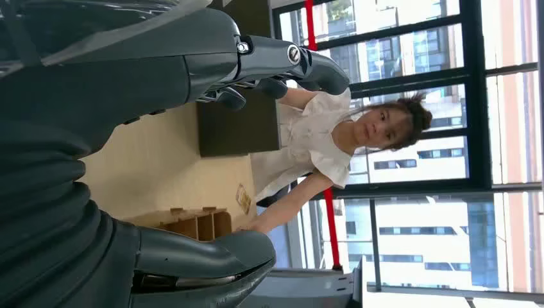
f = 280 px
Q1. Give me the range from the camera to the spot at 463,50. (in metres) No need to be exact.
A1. 2.3

